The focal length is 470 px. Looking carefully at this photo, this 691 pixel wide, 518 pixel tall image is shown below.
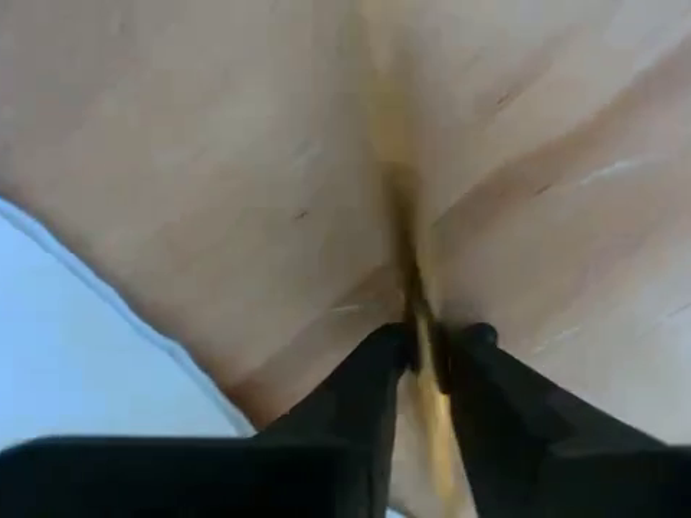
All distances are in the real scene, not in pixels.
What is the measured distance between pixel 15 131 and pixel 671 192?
0.122 m

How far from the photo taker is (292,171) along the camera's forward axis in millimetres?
87

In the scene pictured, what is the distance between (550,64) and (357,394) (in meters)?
0.063

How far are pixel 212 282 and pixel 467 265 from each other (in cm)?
5.2

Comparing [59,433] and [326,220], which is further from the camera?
[59,433]

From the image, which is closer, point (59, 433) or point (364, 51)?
point (364, 51)

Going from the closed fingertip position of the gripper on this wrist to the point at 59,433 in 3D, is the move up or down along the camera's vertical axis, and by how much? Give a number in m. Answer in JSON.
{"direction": "down", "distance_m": 0.021}

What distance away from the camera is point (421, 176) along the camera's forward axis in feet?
0.284

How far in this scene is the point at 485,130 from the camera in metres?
0.083

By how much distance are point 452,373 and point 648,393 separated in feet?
0.194

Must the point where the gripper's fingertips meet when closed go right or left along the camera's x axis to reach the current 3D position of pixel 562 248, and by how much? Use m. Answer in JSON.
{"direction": "right", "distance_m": 0.029}

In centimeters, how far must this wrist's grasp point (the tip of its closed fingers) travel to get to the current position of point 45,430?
8.8

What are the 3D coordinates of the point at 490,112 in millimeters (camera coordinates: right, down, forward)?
(26, -26, 82)

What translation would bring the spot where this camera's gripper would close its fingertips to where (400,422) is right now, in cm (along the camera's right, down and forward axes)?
(-0.1, 1.7, -0.1)

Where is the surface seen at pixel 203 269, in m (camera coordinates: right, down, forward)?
(-0.029, 0.002, 0.096)

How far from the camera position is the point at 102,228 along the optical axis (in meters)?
0.093

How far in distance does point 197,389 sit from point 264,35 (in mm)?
74

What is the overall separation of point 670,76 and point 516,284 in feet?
0.148

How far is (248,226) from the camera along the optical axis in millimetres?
92

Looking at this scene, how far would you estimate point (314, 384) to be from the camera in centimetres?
10.5

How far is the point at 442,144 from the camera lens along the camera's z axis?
8.4 centimetres

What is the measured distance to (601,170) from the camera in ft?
0.277

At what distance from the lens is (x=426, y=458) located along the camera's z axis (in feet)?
0.366

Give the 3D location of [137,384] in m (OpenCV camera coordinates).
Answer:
(-0.046, 0.028, 0.104)
